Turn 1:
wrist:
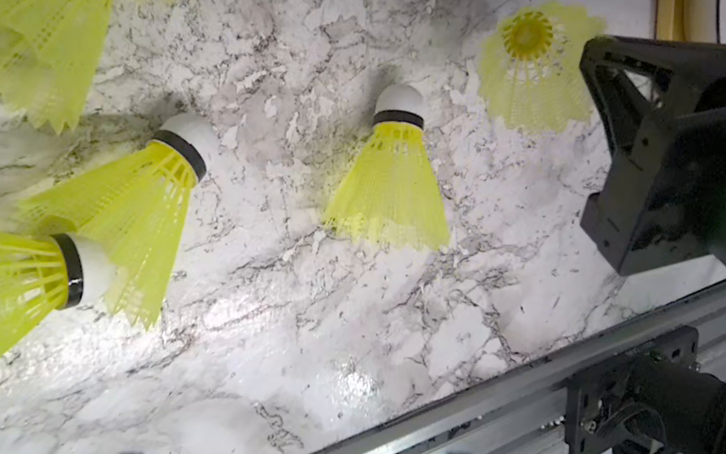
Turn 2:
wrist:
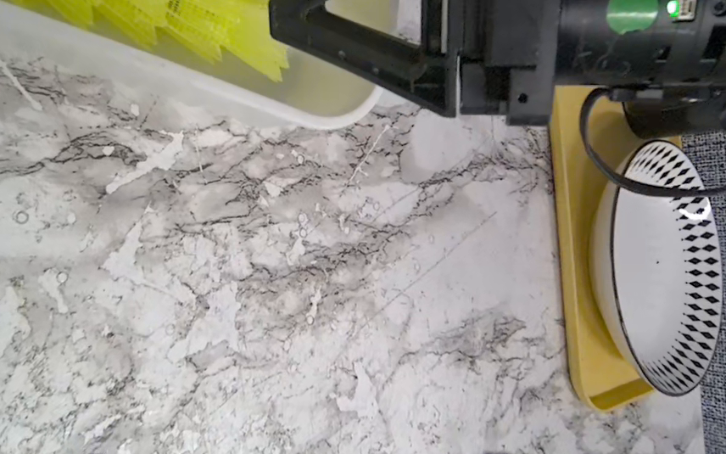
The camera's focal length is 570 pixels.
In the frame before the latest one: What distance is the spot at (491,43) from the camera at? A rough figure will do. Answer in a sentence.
The distance from the camera to the spot at (491,43) is 306 millimetres.
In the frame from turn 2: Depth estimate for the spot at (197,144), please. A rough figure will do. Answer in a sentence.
Looking through the camera, the spot at (197,144) is about 287 millimetres away.
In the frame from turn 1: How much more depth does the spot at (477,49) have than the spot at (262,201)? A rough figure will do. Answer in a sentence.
Depth-wise, the spot at (477,49) exceeds the spot at (262,201) by 80 millimetres.
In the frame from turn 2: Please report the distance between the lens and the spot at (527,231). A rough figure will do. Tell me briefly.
The camera depth at the spot at (527,231) is 478 millimetres.
